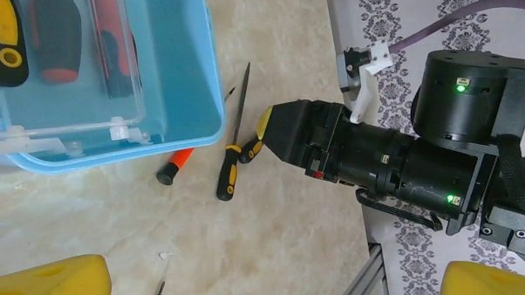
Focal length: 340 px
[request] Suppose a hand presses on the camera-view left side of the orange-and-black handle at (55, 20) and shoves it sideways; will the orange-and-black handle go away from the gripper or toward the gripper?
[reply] toward the gripper
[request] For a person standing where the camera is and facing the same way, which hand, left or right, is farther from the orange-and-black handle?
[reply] right
